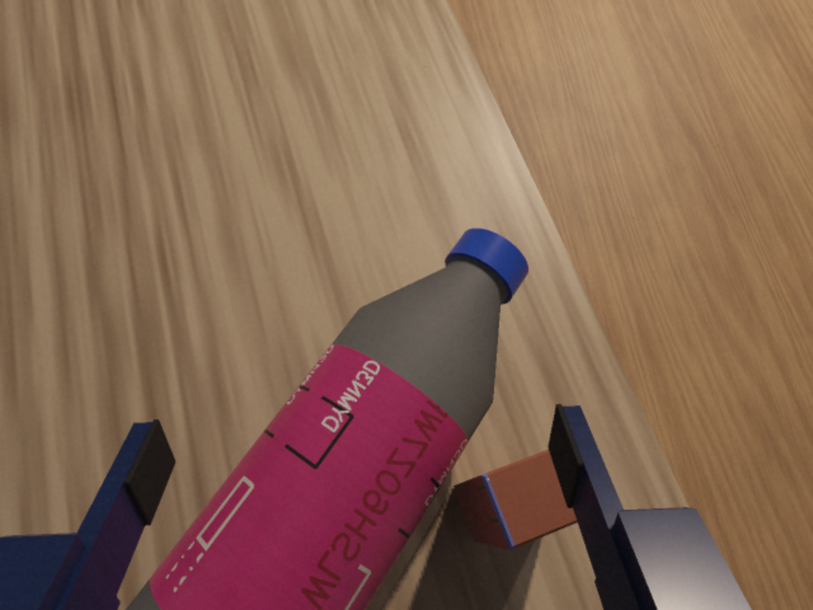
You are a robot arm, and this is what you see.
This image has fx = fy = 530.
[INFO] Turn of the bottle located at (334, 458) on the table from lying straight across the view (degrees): 56
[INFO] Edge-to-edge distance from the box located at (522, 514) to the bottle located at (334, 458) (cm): 0.6
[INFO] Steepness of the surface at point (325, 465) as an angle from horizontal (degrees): 5
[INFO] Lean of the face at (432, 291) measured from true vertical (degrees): 55
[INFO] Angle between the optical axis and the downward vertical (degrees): 22
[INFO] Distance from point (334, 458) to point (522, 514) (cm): 5.5
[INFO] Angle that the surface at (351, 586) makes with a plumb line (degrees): 42
